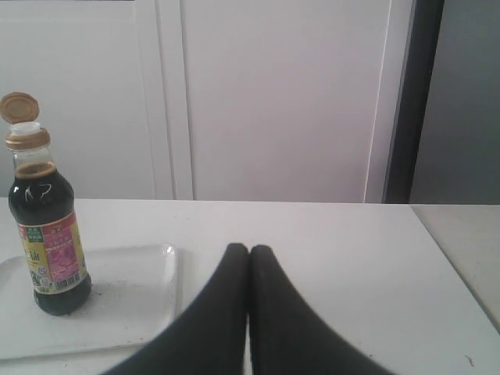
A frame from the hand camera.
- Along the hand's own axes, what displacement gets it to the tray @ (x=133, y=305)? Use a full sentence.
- Measured from the fingertips in the gripper frame, the tray @ (x=133, y=305) lies 14.4 centimetres left, 26.0 centimetres down and 30.4 centimetres forward.
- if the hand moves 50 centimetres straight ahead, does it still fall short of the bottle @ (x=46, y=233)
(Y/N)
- N
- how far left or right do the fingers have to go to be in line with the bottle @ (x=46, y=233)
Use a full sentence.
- The sideways correction needed to align the end effector with the bottle @ (x=46, y=233) is 22.1 centimetres left.
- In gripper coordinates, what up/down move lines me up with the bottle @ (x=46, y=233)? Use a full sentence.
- In the gripper's own frame, the vertical correction needed to align with the bottle @ (x=46, y=233) is 14.3 centimetres down.
